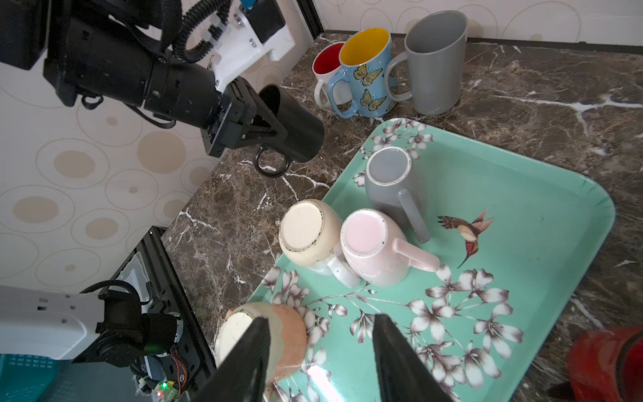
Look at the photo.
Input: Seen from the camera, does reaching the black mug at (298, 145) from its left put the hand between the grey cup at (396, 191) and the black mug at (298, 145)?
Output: no
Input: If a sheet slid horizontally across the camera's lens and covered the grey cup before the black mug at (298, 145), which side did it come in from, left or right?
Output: right
